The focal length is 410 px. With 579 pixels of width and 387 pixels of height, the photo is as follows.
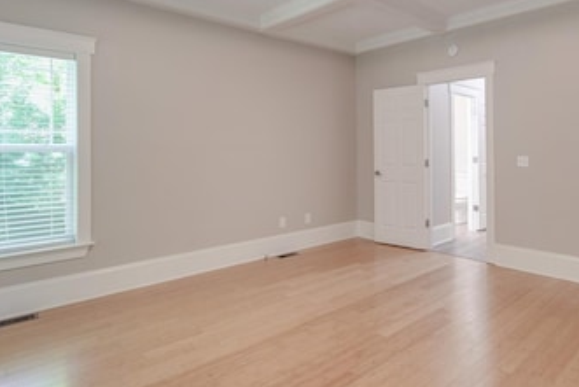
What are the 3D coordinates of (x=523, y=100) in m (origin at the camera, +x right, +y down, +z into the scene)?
(2.54, -1.00, 3.91)

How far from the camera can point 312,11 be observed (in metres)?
3.96

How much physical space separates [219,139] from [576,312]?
3856 millimetres

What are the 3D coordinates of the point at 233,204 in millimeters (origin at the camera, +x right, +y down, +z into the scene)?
(-569, 84, 4937)

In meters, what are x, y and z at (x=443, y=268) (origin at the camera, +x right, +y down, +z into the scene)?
(1.73, 0.81, 4.32)

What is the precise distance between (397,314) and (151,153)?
2.84 metres

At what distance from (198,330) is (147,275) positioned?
1326 millimetres

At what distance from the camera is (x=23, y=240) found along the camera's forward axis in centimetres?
384

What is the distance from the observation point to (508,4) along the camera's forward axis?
12.2 ft

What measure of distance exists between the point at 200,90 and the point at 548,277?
4146mm

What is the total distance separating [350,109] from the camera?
594cm

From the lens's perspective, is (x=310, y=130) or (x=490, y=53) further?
(x=310, y=130)

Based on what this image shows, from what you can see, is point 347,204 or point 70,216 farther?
point 347,204

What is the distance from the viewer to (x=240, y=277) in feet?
14.7

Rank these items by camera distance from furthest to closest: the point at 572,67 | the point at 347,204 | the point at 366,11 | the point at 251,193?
the point at 347,204 > the point at 251,193 > the point at 366,11 > the point at 572,67

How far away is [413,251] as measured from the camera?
5108 millimetres

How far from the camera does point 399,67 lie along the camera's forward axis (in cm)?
525

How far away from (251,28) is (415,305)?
3.47 meters

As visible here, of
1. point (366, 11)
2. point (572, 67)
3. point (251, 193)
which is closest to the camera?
point (572, 67)

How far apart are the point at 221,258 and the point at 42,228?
5.50ft

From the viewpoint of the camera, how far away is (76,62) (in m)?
3.88

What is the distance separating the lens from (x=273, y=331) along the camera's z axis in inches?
123

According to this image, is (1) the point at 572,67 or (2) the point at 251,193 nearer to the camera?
(1) the point at 572,67
